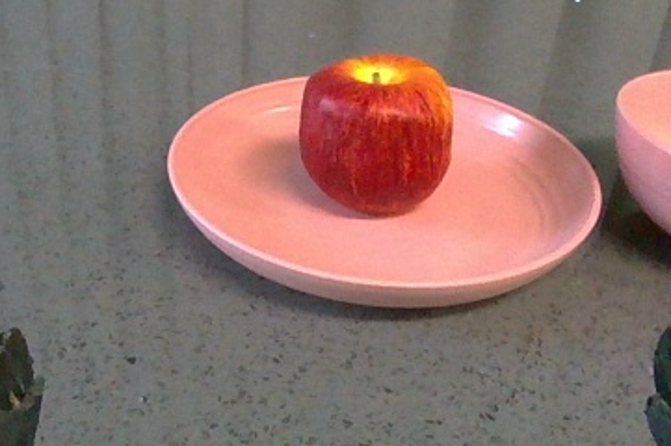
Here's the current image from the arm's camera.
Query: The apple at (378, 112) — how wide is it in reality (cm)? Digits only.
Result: 6.5
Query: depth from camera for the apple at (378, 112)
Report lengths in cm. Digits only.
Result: 30.8
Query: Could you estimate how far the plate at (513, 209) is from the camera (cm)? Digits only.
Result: 34.8
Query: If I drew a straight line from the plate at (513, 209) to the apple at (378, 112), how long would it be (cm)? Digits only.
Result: 9.1
